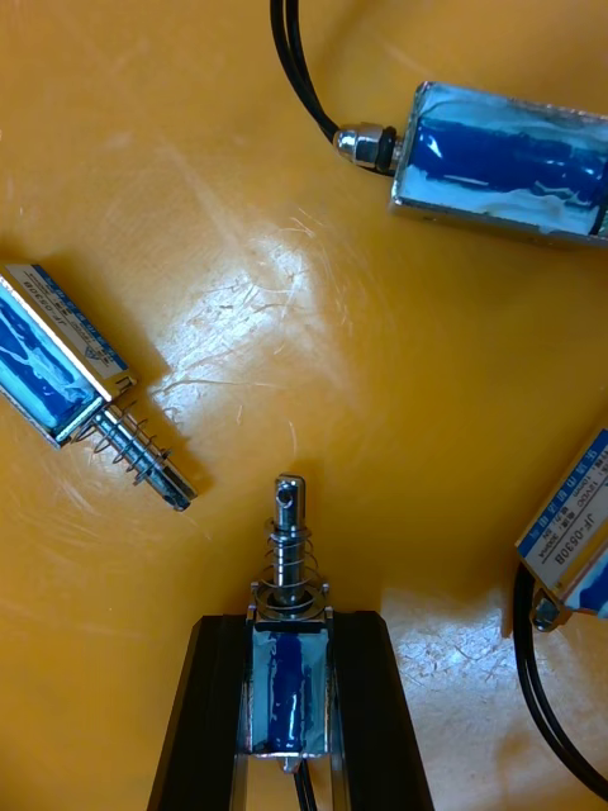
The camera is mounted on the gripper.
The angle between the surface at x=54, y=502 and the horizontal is 0 degrees.
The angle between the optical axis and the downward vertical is 16 degrees.
